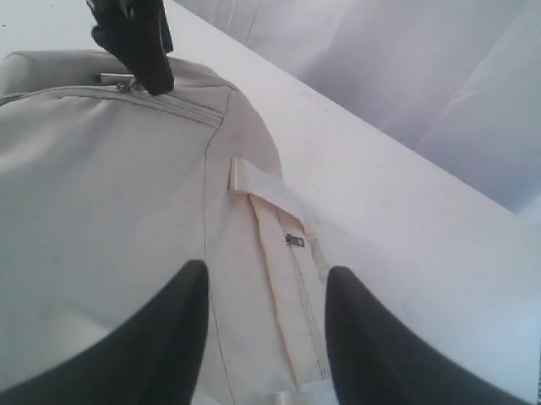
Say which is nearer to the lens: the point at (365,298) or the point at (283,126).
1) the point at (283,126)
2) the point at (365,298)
2) the point at (365,298)
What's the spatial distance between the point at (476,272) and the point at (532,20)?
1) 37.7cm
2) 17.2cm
1) 37.7cm
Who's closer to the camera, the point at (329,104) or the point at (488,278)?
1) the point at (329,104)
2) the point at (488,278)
2) the point at (488,278)
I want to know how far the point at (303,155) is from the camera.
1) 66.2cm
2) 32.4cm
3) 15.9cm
1) 66.2cm
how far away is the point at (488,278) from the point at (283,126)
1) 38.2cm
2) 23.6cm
1) 38.2cm
